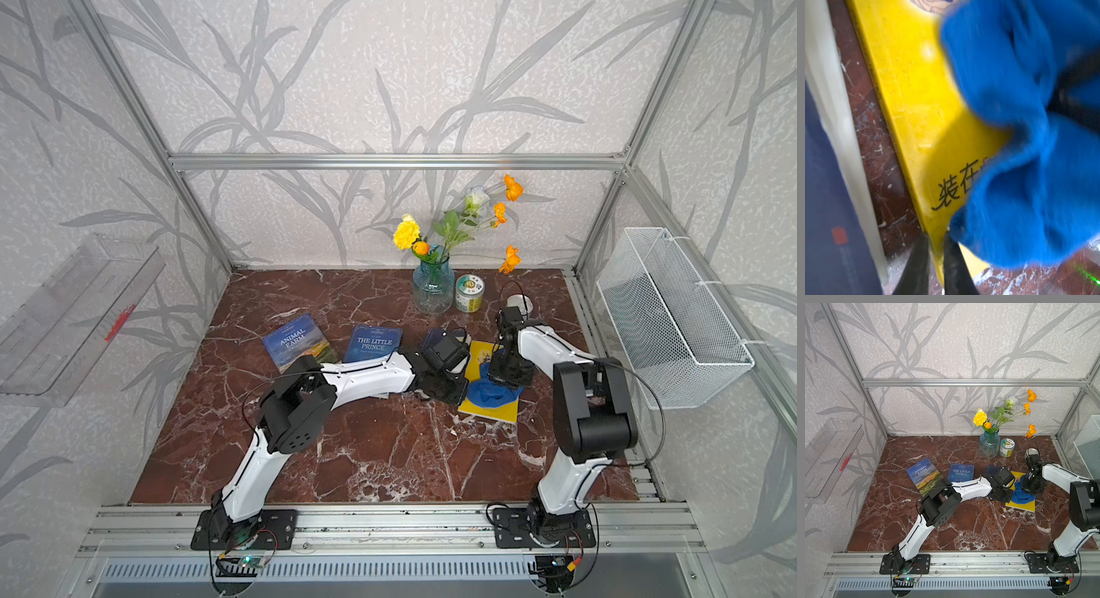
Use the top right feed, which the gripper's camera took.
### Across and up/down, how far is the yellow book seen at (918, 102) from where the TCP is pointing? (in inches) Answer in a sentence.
In the plane perpendicular to the gripper's axis, the tool must move to align with the yellow book seen at (918, 102) by 0.4 inches to the left and 2.7 inches up.

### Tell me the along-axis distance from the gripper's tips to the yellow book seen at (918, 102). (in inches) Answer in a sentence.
The along-axis distance from the fingertips to the yellow book seen at (918, 102) works out to 0.9 inches.

